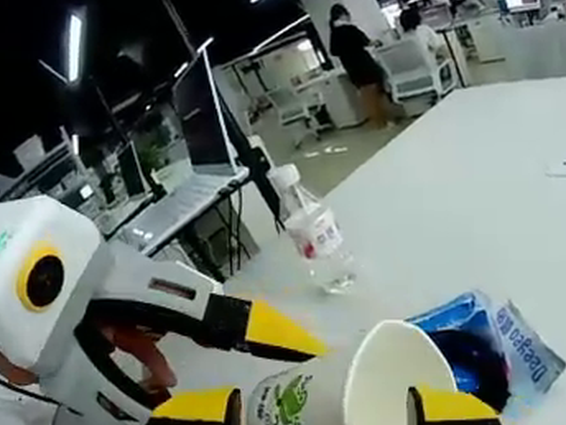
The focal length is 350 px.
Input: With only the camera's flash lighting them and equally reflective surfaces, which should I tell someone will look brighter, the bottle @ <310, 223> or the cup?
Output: The cup.
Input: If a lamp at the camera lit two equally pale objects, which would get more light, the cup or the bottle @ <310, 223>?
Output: The cup.
